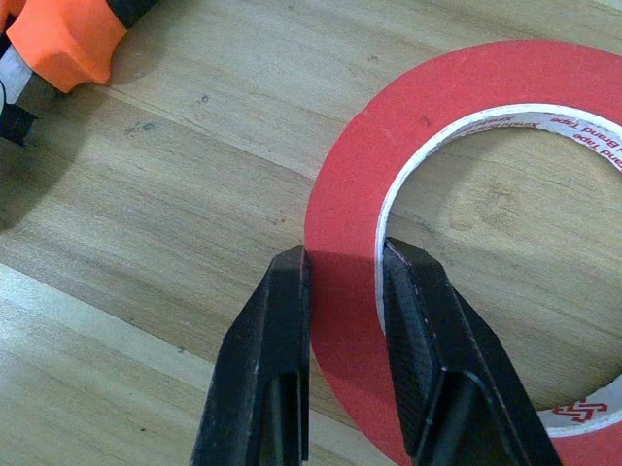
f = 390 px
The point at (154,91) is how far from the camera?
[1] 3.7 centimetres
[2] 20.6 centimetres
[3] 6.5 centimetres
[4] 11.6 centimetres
[4] 11.6 centimetres

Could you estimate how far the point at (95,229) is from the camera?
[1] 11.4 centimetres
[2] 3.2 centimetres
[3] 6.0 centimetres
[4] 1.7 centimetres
[1] 11.4 centimetres

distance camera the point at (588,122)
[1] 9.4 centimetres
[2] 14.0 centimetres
[1] 9.4 centimetres

